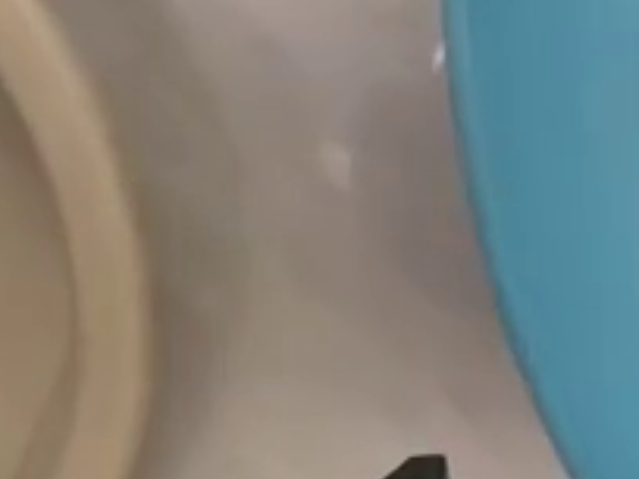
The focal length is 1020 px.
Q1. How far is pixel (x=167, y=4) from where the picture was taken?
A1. 15.9 cm

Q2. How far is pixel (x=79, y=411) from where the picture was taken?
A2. 16.6 cm

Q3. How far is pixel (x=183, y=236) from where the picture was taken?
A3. 16.5 cm

